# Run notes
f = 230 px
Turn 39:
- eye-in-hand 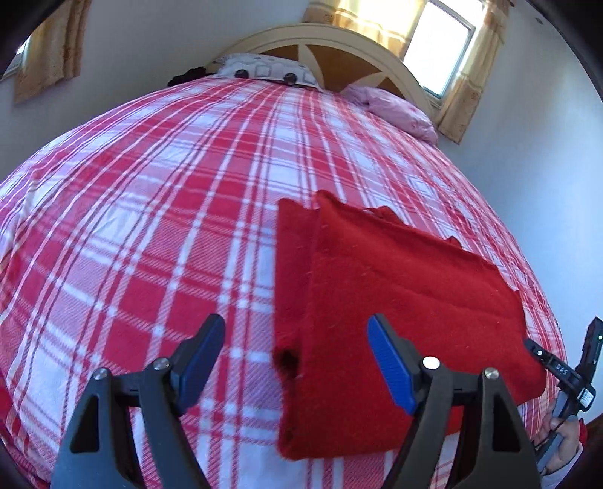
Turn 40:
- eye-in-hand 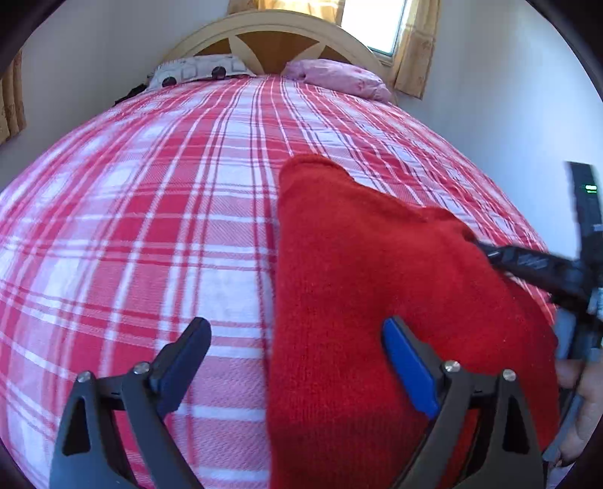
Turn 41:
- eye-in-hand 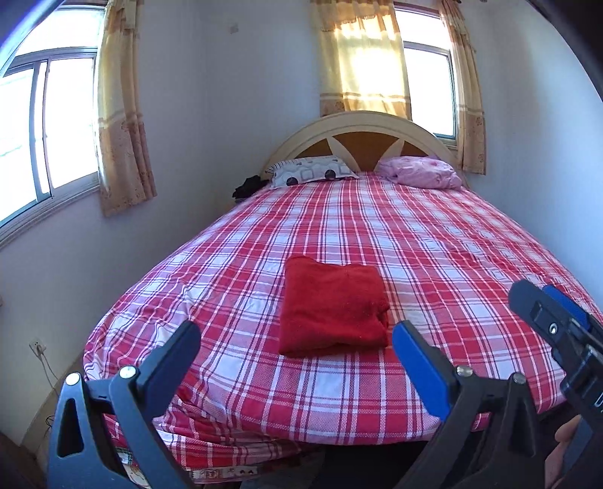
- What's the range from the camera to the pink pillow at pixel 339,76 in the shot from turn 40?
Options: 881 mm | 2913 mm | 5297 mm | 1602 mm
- 881 mm
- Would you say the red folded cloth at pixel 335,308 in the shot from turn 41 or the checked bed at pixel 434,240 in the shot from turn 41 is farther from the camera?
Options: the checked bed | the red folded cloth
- the checked bed
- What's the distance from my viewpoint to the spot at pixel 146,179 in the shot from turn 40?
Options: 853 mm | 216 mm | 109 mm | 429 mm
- 216 mm
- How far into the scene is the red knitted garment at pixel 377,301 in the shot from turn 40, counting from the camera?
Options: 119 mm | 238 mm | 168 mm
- 119 mm
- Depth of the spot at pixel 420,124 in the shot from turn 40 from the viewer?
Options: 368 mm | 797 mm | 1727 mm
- 797 mm
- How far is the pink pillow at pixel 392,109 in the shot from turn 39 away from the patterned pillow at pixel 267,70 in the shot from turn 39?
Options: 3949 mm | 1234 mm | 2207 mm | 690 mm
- 690 mm
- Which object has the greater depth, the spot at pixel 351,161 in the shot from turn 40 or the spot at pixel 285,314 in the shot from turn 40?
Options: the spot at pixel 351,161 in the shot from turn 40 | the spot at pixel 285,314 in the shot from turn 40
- the spot at pixel 351,161 in the shot from turn 40
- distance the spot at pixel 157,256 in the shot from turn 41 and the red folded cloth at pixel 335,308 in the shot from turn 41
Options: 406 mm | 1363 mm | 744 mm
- 1363 mm
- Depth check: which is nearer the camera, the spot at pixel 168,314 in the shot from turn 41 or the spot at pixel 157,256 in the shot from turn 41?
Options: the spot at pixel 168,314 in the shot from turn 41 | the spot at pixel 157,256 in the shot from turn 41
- the spot at pixel 168,314 in the shot from turn 41
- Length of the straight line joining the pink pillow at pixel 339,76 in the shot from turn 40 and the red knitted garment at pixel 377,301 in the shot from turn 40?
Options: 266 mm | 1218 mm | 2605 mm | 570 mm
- 1218 mm
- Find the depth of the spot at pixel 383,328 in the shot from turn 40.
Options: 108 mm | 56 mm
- 108 mm
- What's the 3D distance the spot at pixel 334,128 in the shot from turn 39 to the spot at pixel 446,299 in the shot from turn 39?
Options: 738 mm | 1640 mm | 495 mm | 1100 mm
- 495 mm
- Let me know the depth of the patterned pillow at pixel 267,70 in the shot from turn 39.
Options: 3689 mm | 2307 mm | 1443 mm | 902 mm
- 902 mm
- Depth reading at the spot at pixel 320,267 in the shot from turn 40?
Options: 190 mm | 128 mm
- 128 mm
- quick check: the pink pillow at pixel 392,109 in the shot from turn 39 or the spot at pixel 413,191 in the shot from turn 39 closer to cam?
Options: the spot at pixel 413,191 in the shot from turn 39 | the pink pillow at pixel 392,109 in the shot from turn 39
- the spot at pixel 413,191 in the shot from turn 39
